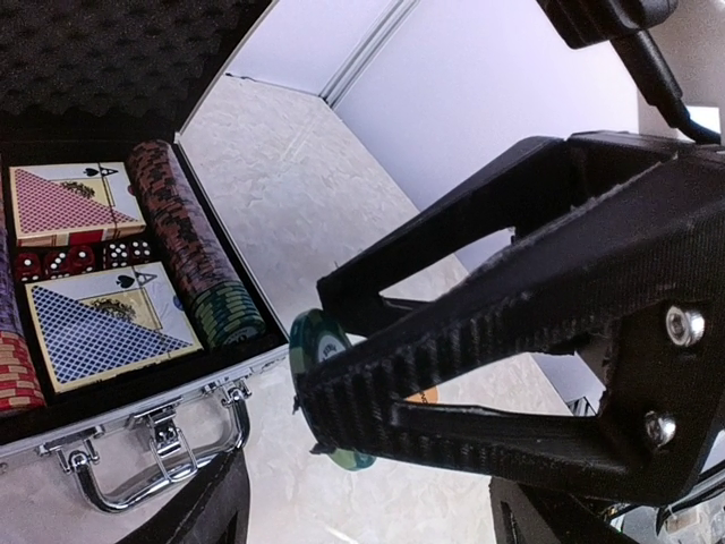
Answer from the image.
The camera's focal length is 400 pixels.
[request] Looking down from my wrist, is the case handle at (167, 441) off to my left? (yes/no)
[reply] yes
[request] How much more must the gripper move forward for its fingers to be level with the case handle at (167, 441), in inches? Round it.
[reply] Approx. 2 in.
